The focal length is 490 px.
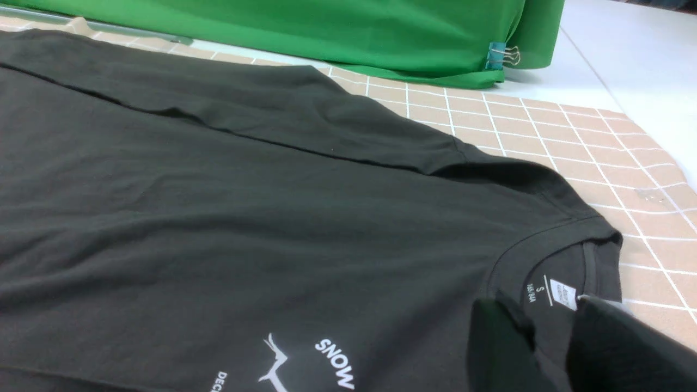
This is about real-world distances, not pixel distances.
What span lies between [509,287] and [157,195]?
25.6 centimetres

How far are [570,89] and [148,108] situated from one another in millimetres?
501

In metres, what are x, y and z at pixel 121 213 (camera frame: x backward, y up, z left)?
(-0.345, -0.006, 0.165)

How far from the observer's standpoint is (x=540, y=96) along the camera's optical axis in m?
0.603

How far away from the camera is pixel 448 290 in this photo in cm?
32.4

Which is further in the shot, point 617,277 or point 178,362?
point 617,277

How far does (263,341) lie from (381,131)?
26.7 centimetres

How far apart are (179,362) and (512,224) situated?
0.845ft

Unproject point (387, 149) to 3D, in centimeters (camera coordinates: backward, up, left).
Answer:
(-46.0, 5.1, -2.7)

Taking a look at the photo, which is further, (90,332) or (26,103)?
(26,103)

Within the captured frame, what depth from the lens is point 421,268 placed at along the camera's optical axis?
33.9 cm

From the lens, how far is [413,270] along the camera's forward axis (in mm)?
336

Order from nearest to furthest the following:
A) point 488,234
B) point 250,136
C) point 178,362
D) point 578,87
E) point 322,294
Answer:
point 178,362, point 322,294, point 488,234, point 250,136, point 578,87

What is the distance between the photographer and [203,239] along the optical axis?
1.088ft

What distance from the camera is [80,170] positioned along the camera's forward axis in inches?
14.69

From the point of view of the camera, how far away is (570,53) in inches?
29.87

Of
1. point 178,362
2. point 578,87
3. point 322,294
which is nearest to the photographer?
point 178,362

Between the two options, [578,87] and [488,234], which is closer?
[488,234]

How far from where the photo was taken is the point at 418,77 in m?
0.602

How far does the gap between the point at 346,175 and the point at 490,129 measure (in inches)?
7.10

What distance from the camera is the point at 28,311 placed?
0.896 ft

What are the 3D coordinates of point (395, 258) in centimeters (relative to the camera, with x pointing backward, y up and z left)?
(-34.4, -3.7, -2.6)

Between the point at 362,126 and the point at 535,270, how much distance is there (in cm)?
22.4
